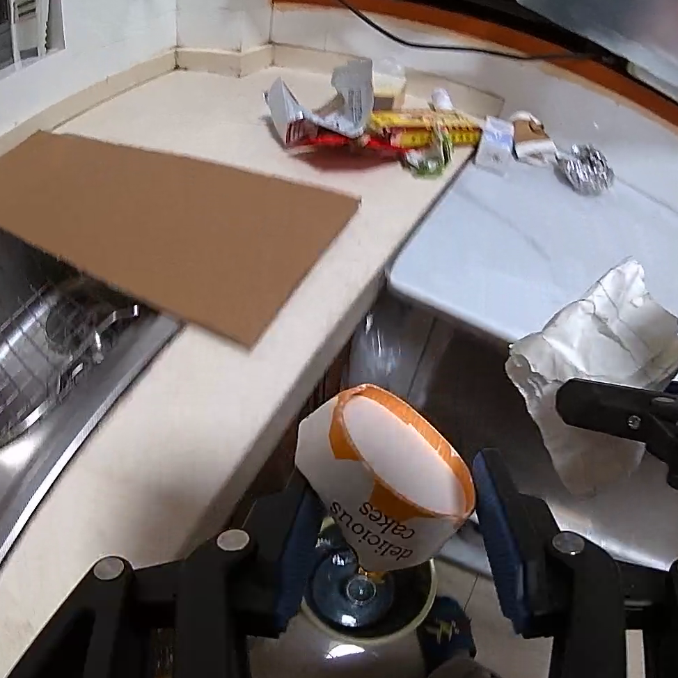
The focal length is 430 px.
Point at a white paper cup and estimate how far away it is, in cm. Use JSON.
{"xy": [390, 474], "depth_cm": 9.8}
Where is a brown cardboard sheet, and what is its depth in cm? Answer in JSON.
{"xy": [160, 223], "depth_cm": 28.7}
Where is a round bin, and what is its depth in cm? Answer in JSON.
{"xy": [369, 592], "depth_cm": 75.1}
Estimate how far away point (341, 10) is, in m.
0.48
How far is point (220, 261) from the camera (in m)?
0.27
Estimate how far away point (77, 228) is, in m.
0.27
